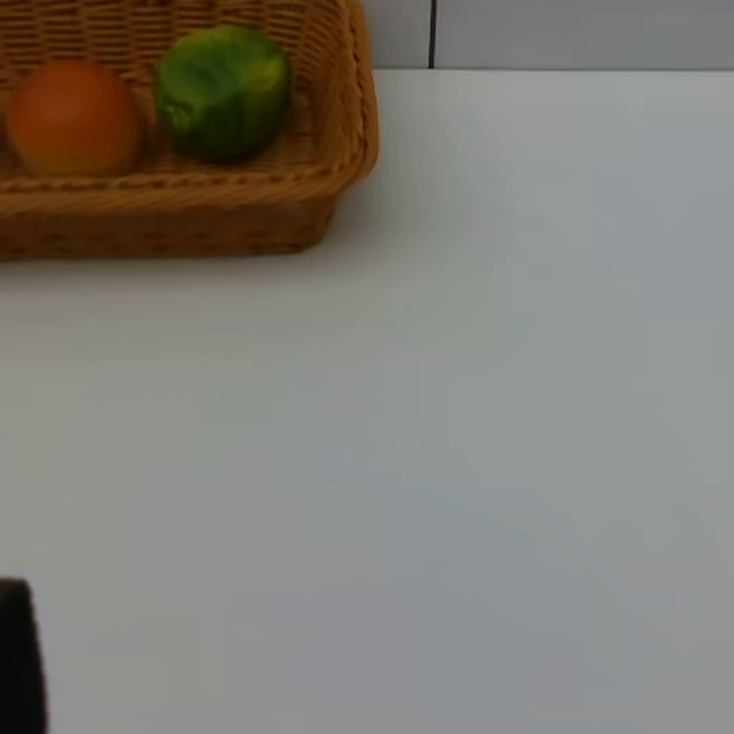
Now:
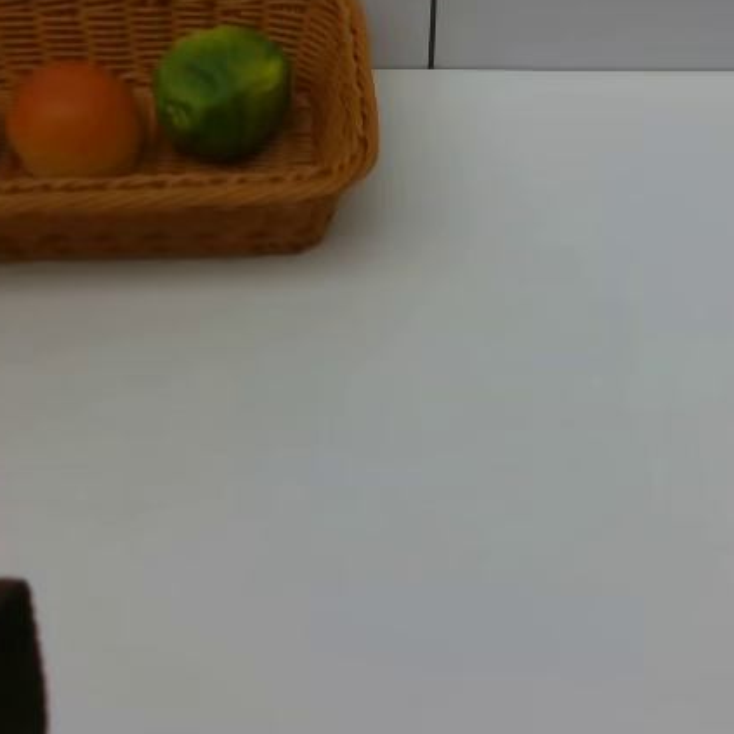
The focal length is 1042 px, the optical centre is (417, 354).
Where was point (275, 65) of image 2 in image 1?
[275, 64]
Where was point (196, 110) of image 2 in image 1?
[196, 109]
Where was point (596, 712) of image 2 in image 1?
[595, 712]
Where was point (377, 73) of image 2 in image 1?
[377, 73]
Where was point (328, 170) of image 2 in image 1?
[329, 170]
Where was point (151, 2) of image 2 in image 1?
[151, 2]
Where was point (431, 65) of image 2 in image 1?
[431, 64]
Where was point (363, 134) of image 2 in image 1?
[363, 134]
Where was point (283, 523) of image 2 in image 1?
[282, 522]
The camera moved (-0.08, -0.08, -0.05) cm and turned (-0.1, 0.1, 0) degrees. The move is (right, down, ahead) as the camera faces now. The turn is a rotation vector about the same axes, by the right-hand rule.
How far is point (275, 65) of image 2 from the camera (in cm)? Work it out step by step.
Same point in image 1: (275, 64)
Lens distortion: small
With the camera's turn undone = (275, 64) rotated by (0.1, -0.1, 0) degrees = (273, 62)
Parallax in y = 62 - 65 = -3 px, too small to triangulate
Depth ≈ 53.0 cm
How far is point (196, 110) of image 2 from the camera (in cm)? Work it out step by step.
Same point in image 1: (196, 109)
Lens distortion: small
With the camera's turn undone = (196, 109) rotated by (0.1, -0.1, 0) degrees = (194, 107)
Parallax in y = 107 - 110 = -3 px, too small to triangulate
Depth ≈ 51.4 cm
